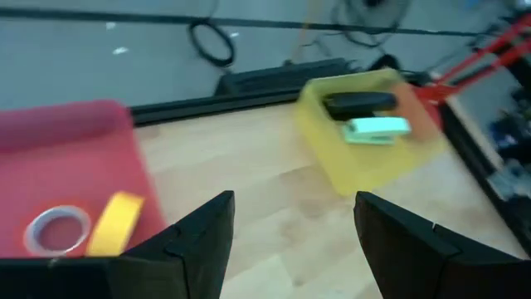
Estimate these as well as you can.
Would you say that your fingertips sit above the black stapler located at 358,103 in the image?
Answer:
No.
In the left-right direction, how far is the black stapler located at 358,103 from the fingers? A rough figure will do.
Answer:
15 cm right or so.
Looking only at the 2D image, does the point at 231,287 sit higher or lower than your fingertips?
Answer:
The point at 231,287 is lower in the 2D image.
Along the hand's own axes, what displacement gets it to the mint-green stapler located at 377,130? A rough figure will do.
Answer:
Move the gripper 18 cm right, 7 cm down and 36 cm forward.
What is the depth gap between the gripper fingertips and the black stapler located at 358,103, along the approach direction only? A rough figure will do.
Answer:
Around 38 cm to go.
